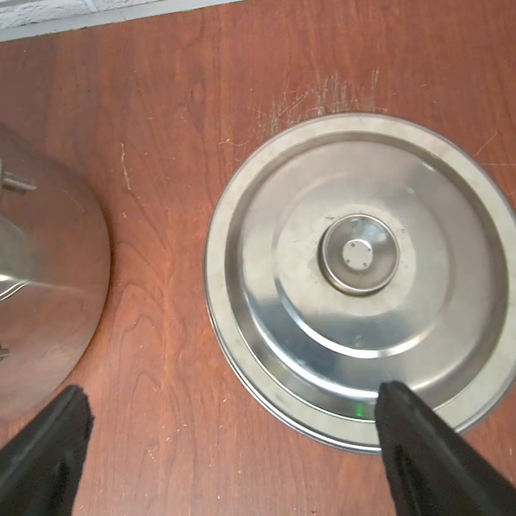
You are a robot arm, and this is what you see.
From the fingertips, how far forward (along the gripper axis) is the round steel lid at (369, 269)? (Unit: inches) Round it.
Answer:
6 inches
From the wrist camera view, is the round steel lid at (369, 269) on the gripper's left side?
Answer:
no
